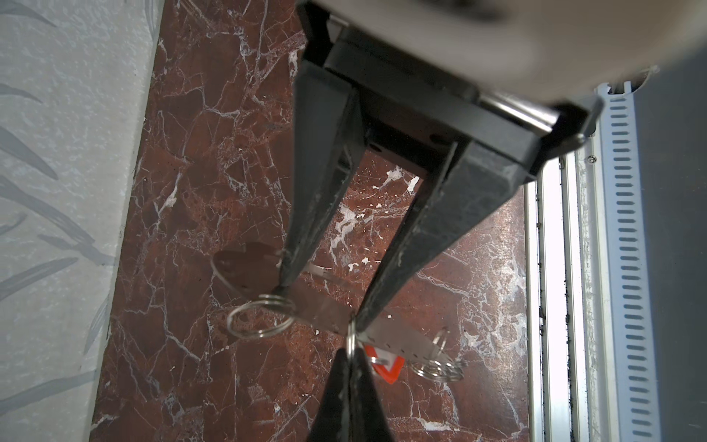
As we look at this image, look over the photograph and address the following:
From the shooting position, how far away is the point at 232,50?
493 millimetres

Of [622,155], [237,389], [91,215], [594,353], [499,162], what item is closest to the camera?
[499,162]

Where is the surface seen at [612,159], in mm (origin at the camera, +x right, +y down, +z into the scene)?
(344, -75, 327)

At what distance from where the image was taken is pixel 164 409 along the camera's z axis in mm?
420

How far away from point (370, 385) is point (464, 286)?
0.316 meters

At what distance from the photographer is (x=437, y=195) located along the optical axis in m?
0.081

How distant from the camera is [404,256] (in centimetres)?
8.8

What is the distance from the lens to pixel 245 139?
0.458 metres

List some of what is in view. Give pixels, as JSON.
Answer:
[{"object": "keyring", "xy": [438, 371]}, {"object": "red-orange tagged key", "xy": [390, 369]}, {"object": "small split ring", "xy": [351, 336]}]

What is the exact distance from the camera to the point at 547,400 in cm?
31.0

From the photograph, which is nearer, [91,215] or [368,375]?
[368,375]

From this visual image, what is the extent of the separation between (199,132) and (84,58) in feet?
0.762

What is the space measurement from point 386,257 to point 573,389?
365 mm

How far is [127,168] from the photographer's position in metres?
0.517

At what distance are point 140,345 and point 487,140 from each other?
611mm

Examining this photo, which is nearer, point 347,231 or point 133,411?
point 347,231

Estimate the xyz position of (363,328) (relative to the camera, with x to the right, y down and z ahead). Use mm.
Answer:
(5, 41, 100)

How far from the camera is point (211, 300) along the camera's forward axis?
429 mm
